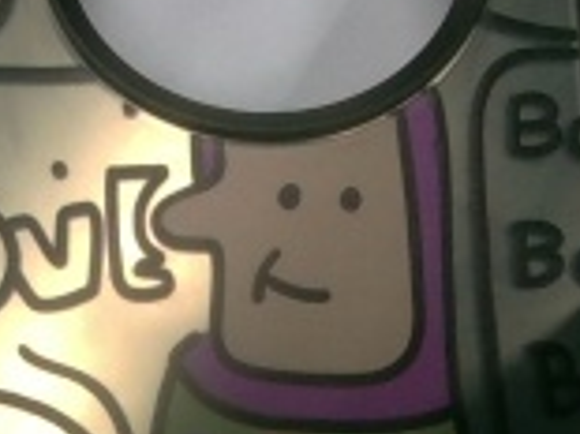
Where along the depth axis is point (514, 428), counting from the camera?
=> 0.084 m.
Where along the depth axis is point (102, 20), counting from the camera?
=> 0.115 m.
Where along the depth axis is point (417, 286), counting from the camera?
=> 0.087 m.
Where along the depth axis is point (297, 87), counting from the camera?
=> 0.117 m.
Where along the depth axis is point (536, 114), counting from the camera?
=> 0.093 m.
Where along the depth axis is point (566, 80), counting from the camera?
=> 0.095 m.
